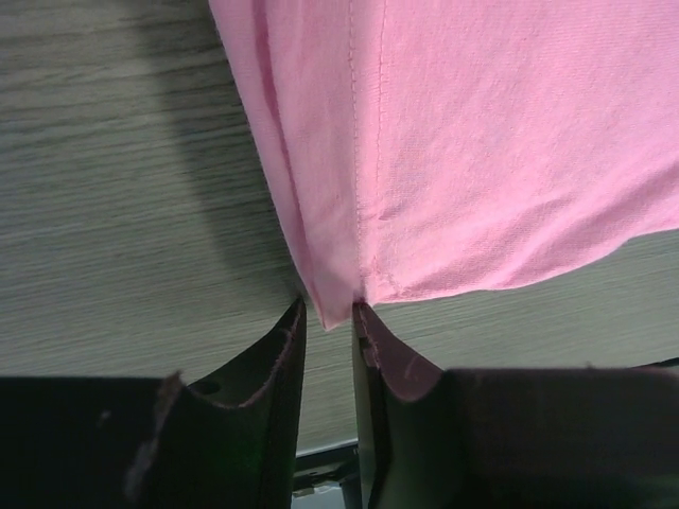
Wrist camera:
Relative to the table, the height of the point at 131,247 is 0.0 inches.
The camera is 3.2 inches above the table.
